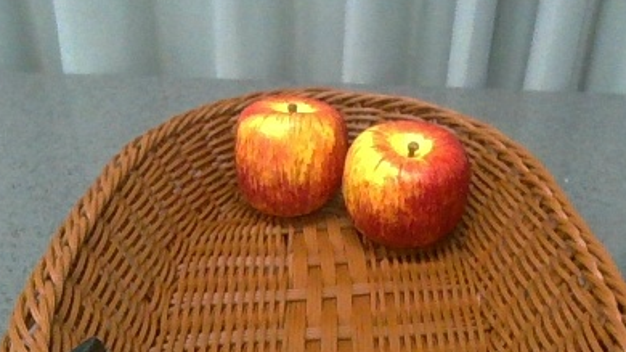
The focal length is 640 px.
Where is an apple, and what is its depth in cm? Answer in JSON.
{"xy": [406, 167], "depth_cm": 33.3}
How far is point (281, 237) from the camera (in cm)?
38.2
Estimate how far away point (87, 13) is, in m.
0.654
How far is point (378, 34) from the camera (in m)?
0.658
